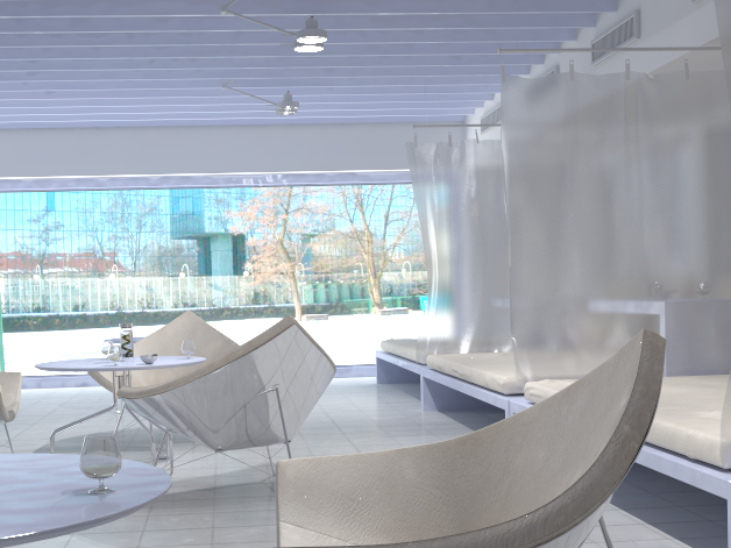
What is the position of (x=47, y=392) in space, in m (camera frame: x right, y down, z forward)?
(-2.90, 1.08, 9.21)

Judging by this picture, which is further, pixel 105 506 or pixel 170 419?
pixel 170 419

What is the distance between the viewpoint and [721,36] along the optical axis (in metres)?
2.85

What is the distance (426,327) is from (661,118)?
260 centimetres

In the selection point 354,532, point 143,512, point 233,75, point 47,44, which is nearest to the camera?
point 354,532

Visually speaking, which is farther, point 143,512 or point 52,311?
point 52,311

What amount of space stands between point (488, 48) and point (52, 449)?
4.14 m

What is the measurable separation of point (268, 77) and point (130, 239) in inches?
168

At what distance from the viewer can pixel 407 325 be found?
11.8 metres

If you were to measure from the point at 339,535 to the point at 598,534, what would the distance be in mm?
1626

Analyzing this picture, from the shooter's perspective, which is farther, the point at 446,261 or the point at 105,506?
the point at 446,261

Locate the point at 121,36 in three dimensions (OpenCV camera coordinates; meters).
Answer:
(-1.55, -1.51, 6.57)

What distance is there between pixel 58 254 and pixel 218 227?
1.79 m

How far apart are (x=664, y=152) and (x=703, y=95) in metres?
0.35

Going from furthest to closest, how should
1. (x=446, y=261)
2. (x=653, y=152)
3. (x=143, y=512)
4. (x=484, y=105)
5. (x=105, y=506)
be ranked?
(x=484, y=105) > (x=446, y=261) > (x=653, y=152) > (x=143, y=512) > (x=105, y=506)

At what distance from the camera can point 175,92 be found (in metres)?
8.34

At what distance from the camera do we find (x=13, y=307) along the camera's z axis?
1122cm

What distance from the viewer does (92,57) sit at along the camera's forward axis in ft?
22.6

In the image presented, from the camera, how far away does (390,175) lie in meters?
10.2

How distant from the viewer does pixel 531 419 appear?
2.18 metres

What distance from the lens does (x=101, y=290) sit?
1136 centimetres

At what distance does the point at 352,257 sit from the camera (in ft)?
38.5

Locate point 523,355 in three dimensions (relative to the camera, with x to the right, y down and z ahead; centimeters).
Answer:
(75, 39, 497)
